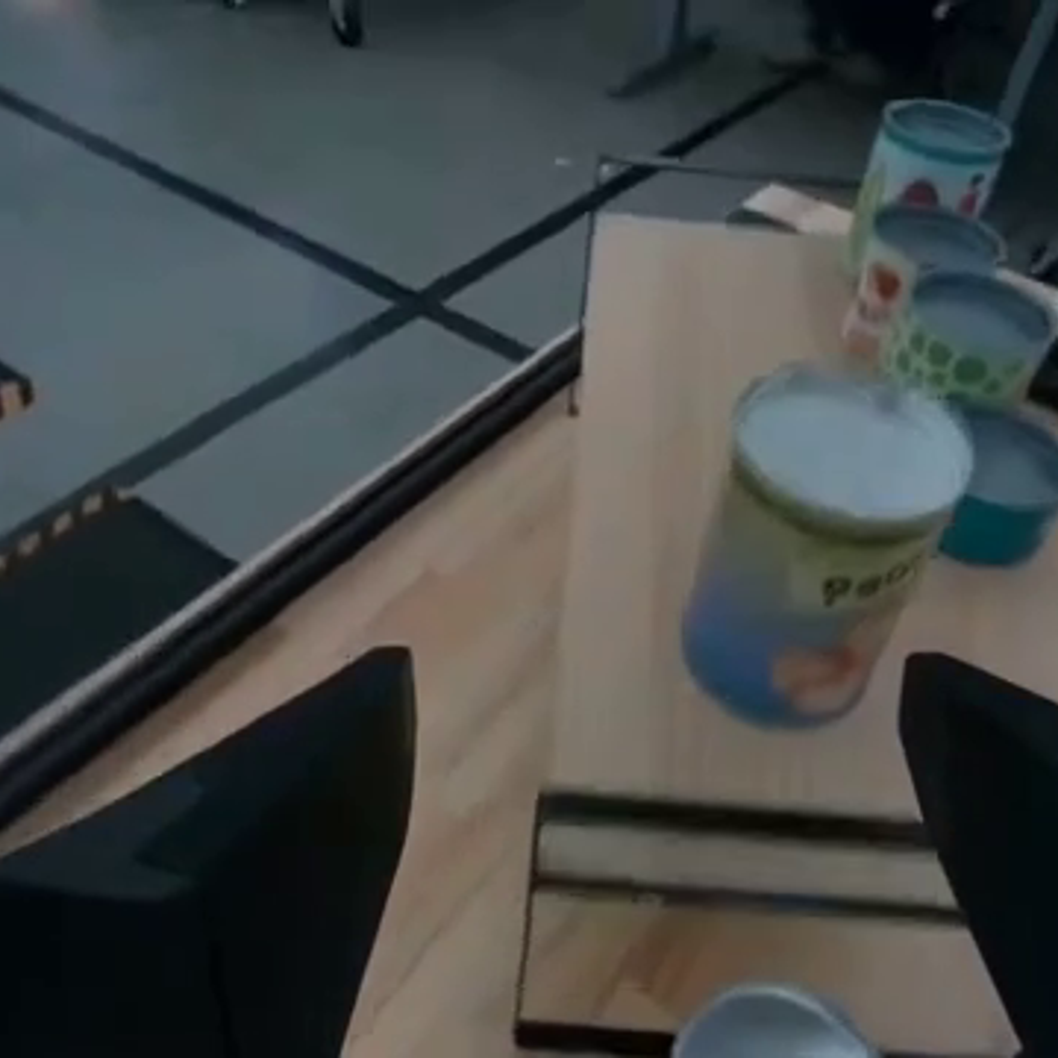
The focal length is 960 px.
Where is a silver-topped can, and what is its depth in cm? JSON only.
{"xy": [927, 239], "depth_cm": 44.3}
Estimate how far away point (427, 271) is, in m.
2.406
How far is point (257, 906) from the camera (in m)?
0.065
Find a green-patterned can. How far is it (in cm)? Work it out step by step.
Location: (968, 348)
Opposite edges: (908, 310), (1032, 372)
Size in pixels = sqrt((1032 - 908)**2 + (372 - 310)**2) = 139 px
True size ~ 5.6 cm
Distance from the camera = focal length * true size / size in pixels = 960 * 5.6 / 139 = 38.7 cm
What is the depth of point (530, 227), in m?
2.618
